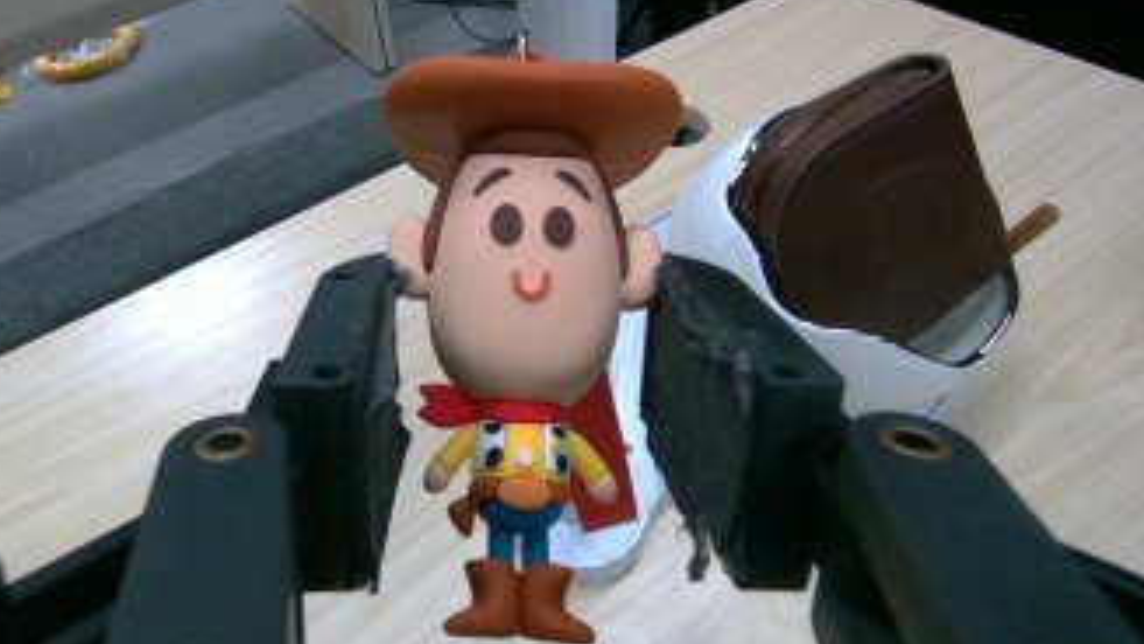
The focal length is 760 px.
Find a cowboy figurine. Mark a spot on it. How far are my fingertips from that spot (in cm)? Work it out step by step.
Where the fingertips would meet: at (526, 313), depth ~ 11.4 cm
Cowboy figurine: at (526, 131), depth ~ 8.2 cm
Forward = object depth - fingertip depth = 8.2 - 11.4 = -3.2 cm
Right of the fingertips ~ -0.3 cm
Down from the fingertips ~ -2.2 cm
Distance = sqrt(forward**2 + right**2 + down**2) = sqrt((-3.2)**2 + (-0.3)**2 + (-2.2)**2) = 3.9 cm
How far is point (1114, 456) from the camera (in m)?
0.314
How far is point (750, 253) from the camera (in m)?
0.277
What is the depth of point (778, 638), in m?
0.280
